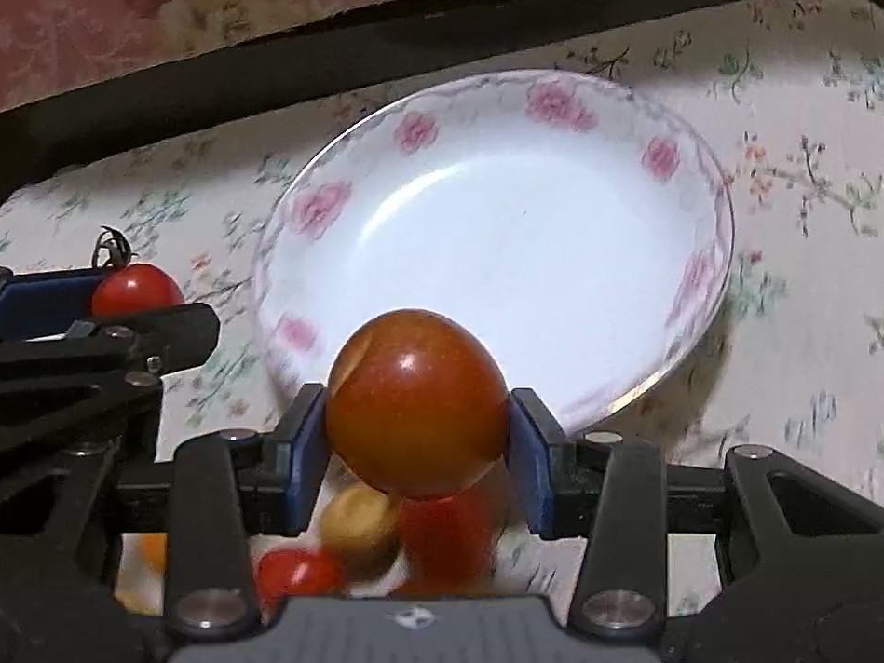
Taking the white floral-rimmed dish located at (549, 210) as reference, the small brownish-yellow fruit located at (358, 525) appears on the left side in the photo.
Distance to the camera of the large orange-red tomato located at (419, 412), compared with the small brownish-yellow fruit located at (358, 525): closer.
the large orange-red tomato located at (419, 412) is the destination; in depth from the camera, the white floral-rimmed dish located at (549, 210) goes closer
